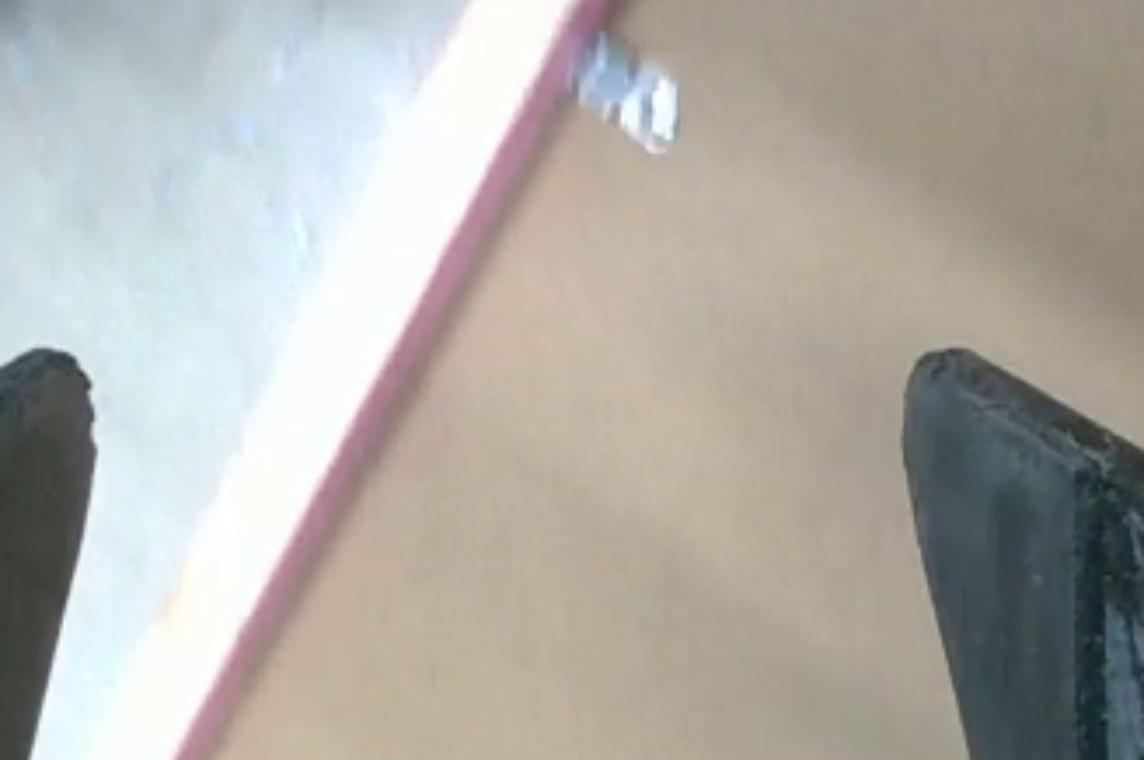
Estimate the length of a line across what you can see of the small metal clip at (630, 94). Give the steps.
True span ≈ 1.8 cm
Edges: (579, 60), (678, 126)
Span in the image = √((678 - 579)² + (126 - 60)²) = 119 px
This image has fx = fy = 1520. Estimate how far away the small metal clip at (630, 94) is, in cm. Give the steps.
Depth = focal length × true span / span in the image = 1520 × 1.8 / 119 = 23.0 cm
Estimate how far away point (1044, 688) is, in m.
0.112
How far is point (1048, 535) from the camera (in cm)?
11.1
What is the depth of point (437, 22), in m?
0.239
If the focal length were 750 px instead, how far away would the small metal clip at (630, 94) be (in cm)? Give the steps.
Depth = focal length × true span / span in the image = 750 × 1.8 / 119 = 11.3 cm
